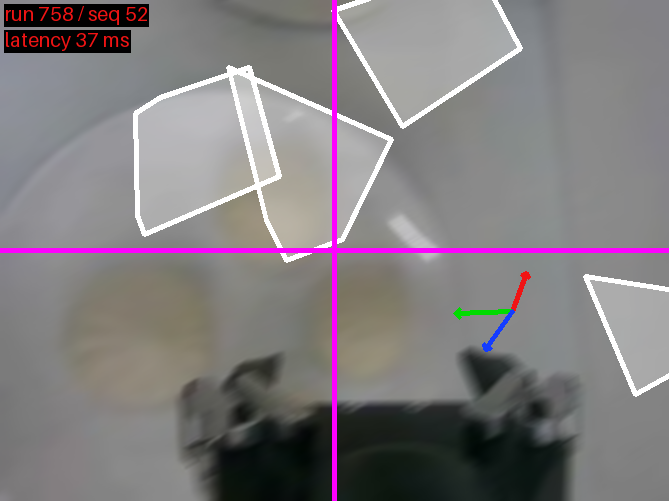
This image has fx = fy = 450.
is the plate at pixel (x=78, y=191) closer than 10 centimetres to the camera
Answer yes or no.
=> No
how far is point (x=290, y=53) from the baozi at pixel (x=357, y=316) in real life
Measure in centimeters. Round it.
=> I'd say 22 centimetres.
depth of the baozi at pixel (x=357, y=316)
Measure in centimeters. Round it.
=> About 35 centimetres from the camera.
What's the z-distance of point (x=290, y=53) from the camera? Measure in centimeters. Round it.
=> 36 centimetres or so.
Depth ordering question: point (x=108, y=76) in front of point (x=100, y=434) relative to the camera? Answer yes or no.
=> No
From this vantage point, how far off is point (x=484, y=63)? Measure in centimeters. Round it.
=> Roughly 47 centimetres from the viewpoint.
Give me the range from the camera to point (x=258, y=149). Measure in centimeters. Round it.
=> It's roughly 32 centimetres from the lens.
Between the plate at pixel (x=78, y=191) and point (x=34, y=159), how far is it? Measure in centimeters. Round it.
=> The distance is about 4 centimetres.
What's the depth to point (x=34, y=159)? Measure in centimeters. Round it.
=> About 27 centimetres from the camera.
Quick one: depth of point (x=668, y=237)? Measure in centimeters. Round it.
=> Maybe 40 centimetres.
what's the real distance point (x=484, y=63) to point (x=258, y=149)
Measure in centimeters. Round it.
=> About 29 centimetres.
